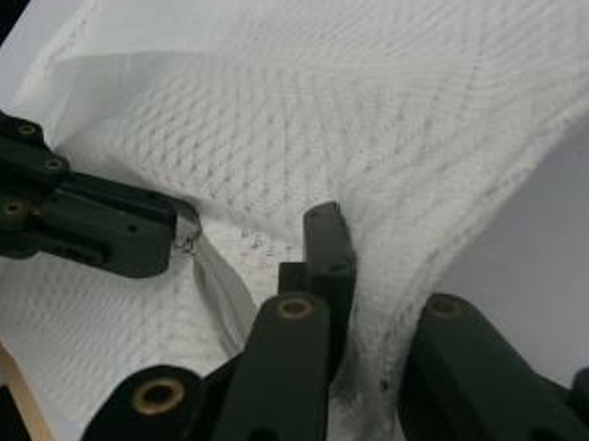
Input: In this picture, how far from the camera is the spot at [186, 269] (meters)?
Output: I'd say 0.175 meters.
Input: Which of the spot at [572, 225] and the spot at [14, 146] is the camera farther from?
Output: The spot at [14, 146] is farther.
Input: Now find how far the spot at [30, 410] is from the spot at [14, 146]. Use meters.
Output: Best guess: 0.128 meters.
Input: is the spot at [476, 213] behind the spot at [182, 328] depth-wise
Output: No.
